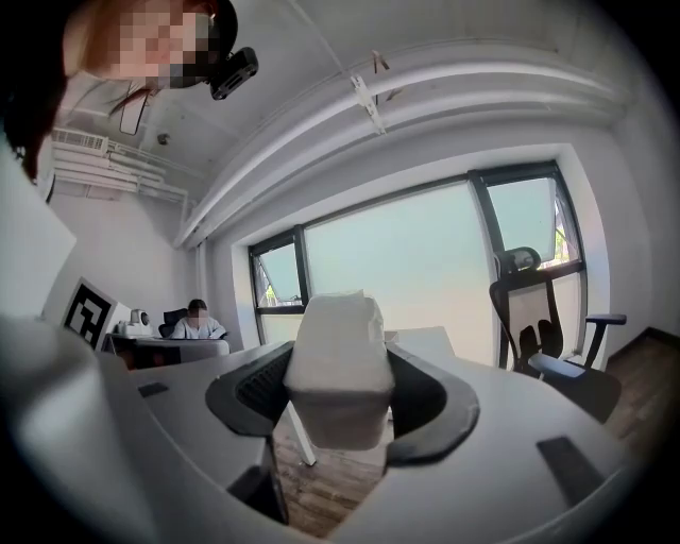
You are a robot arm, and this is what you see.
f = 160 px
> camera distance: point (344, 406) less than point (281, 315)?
Yes
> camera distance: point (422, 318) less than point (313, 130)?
No
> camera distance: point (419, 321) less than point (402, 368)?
No
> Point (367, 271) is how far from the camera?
Around 55.6 inches
